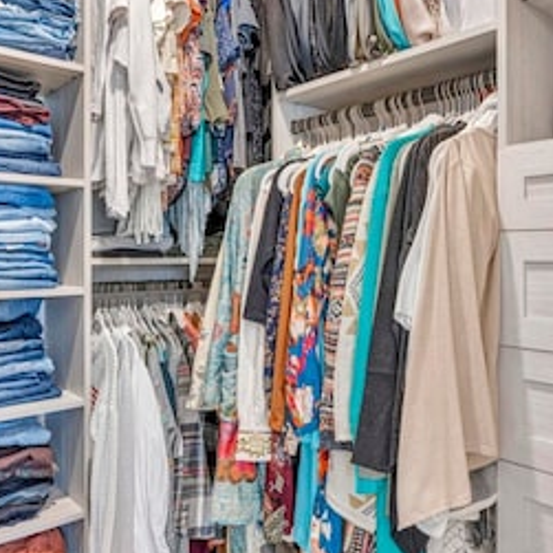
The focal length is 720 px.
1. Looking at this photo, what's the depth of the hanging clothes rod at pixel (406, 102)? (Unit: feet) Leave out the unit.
4.6
